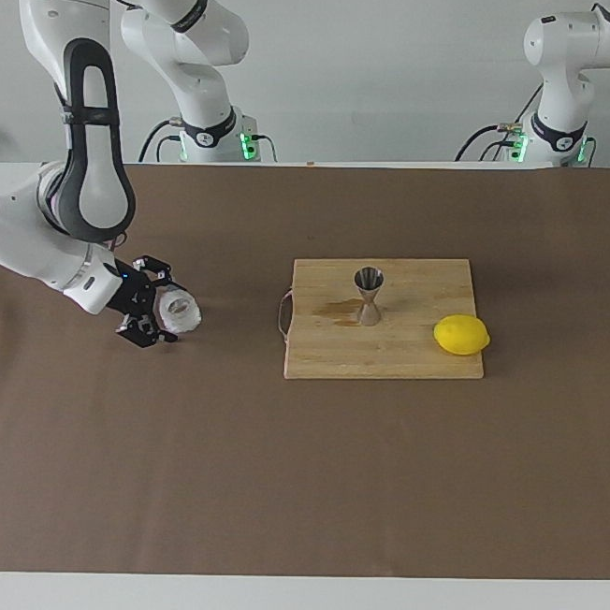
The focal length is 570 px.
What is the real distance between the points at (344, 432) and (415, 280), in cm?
30.8
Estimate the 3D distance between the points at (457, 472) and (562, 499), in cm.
15.7
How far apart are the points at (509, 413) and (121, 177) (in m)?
0.68
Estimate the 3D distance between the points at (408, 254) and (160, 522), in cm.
61.6
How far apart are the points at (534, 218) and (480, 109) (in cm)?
85.4
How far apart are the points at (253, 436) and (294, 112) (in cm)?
128.7
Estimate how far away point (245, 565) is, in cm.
78.9
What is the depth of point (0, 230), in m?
0.75
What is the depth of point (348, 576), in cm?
78.2
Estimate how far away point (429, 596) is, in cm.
77.1
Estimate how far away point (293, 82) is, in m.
1.81
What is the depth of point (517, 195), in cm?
121.1
